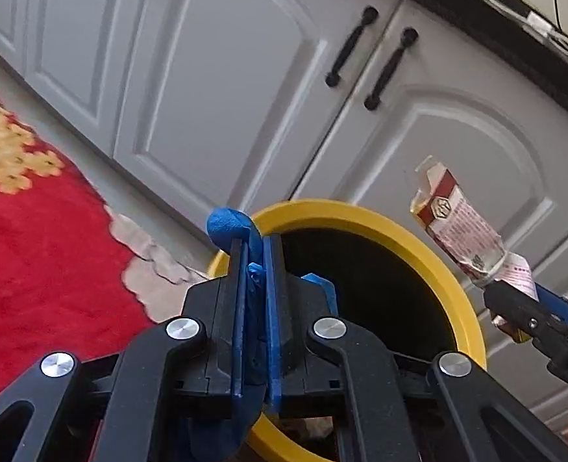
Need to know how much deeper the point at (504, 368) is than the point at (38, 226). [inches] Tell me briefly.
Looks like 19.3 in.
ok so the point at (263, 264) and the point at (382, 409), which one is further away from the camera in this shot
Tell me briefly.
The point at (263, 264), I'd say.
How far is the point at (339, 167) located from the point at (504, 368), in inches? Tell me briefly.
Roughly 20.7 in.
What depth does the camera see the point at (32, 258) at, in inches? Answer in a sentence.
It's about 7.0 in away.
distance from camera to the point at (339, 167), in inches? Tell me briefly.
Close to 23.7 in.
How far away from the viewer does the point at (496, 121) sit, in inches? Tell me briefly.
About 17.9 in from the camera.
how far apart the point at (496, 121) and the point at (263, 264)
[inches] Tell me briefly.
Estimated: 18.2 in.
